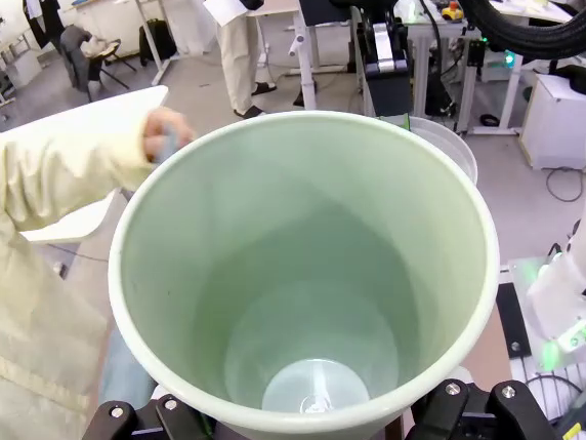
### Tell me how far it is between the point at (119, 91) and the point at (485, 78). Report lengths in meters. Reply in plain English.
The point at (119, 91) and the point at (485, 78) sit about 3.18m from each other.

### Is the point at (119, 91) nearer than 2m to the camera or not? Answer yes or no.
No

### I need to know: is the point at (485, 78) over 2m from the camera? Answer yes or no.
Yes

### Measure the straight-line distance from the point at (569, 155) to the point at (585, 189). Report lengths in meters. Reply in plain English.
A straight line from the point at (569, 155) to the point at (585, 189) would be 0.22m long.

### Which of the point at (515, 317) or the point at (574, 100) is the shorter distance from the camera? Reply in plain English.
In this photo, of the point at (515, 317) and the point at (574, 100), the one closer to the camera is the point at (515, 317).

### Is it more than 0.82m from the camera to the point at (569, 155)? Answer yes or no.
Yes

